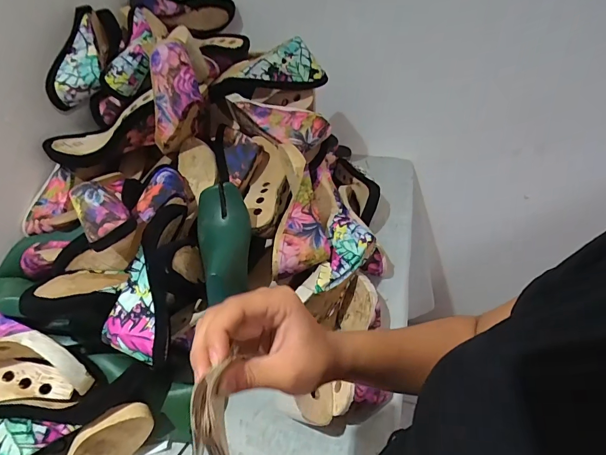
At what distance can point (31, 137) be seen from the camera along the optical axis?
0.672m

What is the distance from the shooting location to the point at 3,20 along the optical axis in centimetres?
59.5

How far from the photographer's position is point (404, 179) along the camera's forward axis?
3.049 feet

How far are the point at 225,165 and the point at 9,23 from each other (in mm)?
406

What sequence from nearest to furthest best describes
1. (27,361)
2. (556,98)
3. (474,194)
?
1. (27,361)
2. (556,98)
3. (474,194)

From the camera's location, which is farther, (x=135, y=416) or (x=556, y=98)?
(x=556, y=98)

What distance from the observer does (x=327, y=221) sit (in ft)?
2.148

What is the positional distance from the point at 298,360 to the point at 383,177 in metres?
0.751

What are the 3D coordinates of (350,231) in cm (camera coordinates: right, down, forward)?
(8.0, 0.7, 62.4)

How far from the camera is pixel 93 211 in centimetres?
46.6

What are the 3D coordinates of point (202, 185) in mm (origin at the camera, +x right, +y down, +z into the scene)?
(-181, -75, 671)

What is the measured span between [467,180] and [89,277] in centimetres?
86.0

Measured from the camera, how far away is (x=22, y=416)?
446 millimetres

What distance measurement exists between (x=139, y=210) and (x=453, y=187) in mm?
748

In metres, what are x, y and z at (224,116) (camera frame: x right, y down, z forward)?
(-0.170, -0.240, 0.810)

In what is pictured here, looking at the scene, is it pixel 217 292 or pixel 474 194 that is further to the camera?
pixel 474 194

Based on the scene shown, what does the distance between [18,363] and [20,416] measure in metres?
0.111

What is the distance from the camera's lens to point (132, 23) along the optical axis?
69.7 cm

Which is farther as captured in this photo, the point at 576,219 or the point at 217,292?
the point at 576,219

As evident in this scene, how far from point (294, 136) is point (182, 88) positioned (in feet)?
0.676

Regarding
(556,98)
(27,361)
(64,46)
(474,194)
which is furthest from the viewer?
(474,194)

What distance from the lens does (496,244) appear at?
42.78 inches

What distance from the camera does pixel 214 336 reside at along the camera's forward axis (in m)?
0.221
